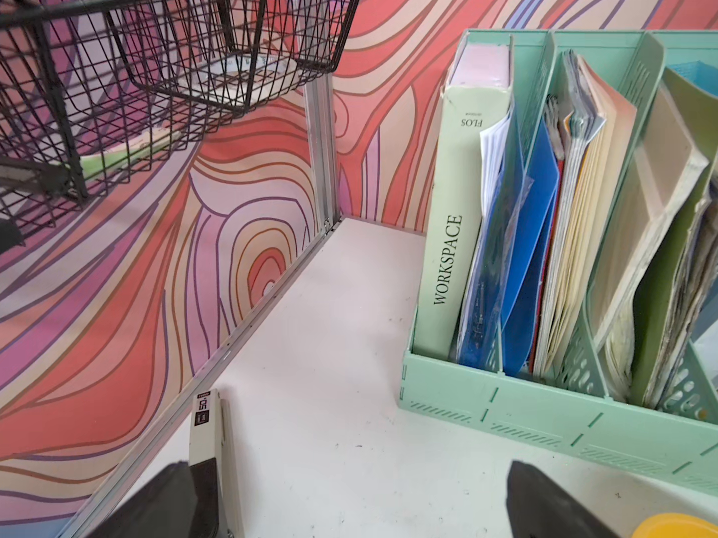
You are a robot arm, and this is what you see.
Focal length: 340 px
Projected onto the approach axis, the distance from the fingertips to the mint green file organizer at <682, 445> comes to 4.9 inches.
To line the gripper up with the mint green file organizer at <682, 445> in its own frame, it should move 10.5 inches right and 5.2 inches down.
